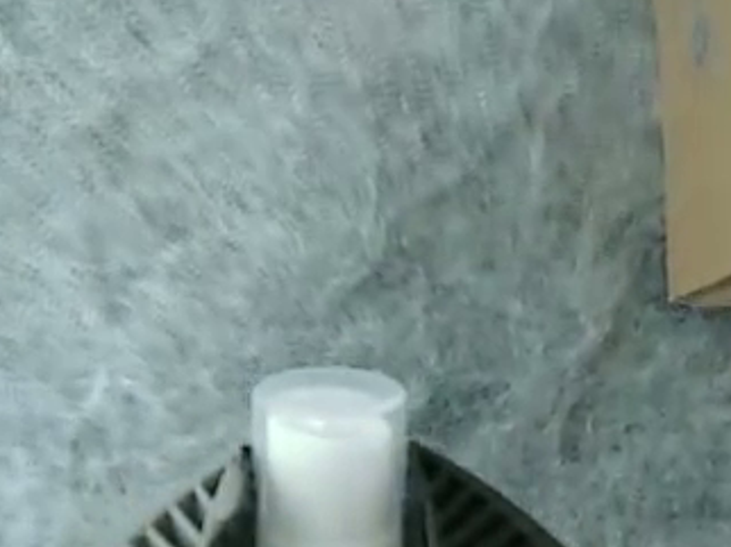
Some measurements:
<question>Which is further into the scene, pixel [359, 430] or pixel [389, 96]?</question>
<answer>Pixel [389, 96]</answer>
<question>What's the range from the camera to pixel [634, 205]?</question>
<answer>17.8cm</answer>
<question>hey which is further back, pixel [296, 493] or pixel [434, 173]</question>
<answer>Pixel [434, 173]</answer>
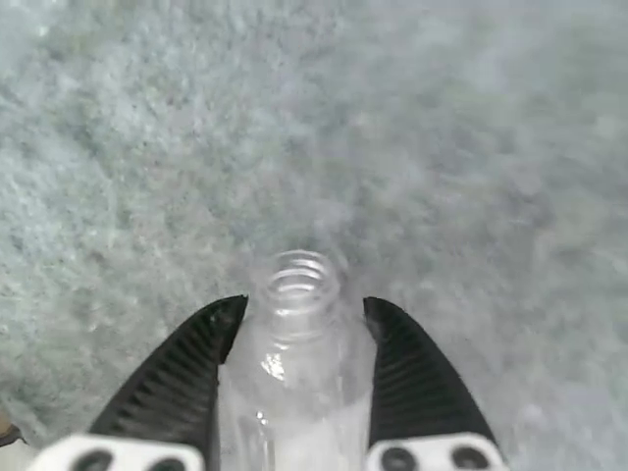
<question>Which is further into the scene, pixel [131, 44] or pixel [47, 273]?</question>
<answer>Pixel [47, 273]</answer>
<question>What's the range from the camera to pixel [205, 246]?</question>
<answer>13.5cm</answer>
